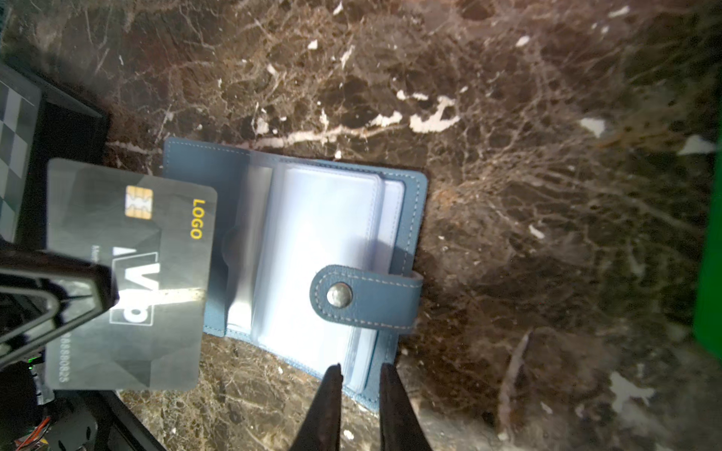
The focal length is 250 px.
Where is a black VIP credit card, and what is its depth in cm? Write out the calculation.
Pixel: (129, 221)
Edge pixels: (127, 388), (132, 173)
Size in the image = sqrt((132 - 127)^2 + (388 - 173)^2) = 215 px
Real size: about 8.5 cm
Distance = focal length * real size / size in the image = 250 * 8.5 / 215 = 9.9 cm
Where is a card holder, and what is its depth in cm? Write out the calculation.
Pixel: (319, 224)
Edge pixels: (273, 352), (301, 159)
Size in the image = sqrt((301 - 273)^2 + (352 - 159)^2) = 195 px
Real size: about 9.9 cm
Distance = focal length * real size / size in the image = 250 * 9.9 / 195 = 12.7 cm
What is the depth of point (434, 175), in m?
0.11
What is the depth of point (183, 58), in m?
0.18
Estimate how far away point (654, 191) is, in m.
0.09
